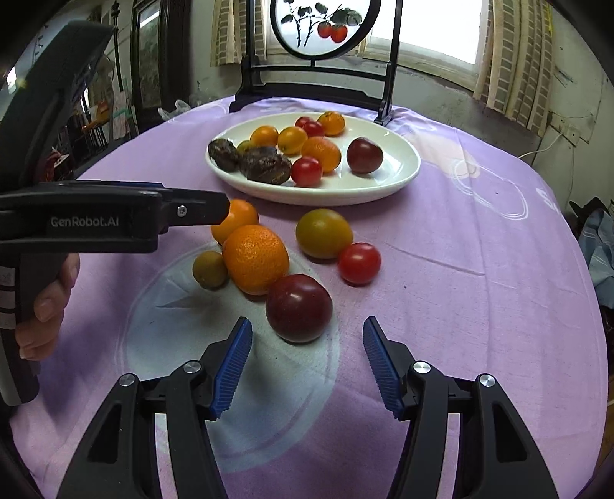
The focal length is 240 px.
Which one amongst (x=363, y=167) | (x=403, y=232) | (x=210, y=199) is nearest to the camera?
(x=210, y=199)

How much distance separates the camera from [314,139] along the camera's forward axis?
231 mm

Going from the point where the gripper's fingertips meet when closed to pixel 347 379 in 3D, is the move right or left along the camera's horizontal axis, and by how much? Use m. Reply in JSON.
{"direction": "right", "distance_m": 0.021}

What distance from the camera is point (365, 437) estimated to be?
10.0cm

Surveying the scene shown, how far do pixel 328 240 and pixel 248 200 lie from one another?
4.17 inches

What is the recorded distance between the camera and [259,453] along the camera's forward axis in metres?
0.093

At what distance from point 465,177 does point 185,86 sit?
170.7 cm

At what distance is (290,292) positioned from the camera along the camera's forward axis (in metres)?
0.124

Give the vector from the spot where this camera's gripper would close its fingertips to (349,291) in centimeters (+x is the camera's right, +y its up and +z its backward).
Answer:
(2.7, 1.5, -3.3)

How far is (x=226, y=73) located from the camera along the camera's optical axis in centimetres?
102.4

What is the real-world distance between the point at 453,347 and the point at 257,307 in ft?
0.453

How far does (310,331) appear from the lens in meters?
0.119

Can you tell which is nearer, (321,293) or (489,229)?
(321,293)

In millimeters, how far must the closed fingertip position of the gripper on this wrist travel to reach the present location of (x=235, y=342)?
47

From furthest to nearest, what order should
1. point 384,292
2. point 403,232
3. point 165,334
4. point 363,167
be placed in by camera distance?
point 363,167 → point 403,232 → point 384,292 → point 165,334

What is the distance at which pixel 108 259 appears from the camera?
0.171 m

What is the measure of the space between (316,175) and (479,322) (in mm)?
193

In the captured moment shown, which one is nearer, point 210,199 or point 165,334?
point 210,199

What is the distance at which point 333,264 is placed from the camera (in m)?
0.177

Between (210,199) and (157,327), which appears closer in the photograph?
(210,199)

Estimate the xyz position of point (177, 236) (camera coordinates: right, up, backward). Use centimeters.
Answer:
(-12.0, 2.3, -19.3)

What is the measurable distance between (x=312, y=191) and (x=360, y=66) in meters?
1.040

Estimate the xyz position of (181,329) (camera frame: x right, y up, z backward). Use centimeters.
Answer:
(-8.4, -4.6, -13.7)

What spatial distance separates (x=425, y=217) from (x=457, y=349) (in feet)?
0.456

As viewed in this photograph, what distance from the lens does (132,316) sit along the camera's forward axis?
139mm

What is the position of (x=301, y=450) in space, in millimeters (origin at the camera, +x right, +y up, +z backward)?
(-4, -100, -96)

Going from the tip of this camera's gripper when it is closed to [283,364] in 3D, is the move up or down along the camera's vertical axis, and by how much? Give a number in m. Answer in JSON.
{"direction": "down", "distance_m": 0.024}
